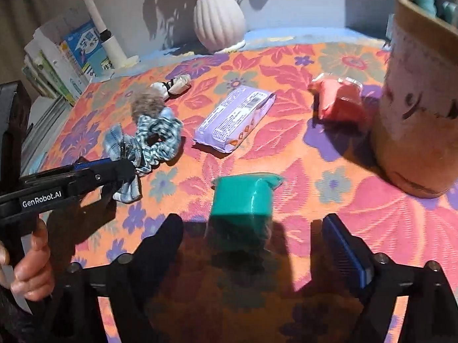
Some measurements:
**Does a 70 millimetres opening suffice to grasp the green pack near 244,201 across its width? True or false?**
True.

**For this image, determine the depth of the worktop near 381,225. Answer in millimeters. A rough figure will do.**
114

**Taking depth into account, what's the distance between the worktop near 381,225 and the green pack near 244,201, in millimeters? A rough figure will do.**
95

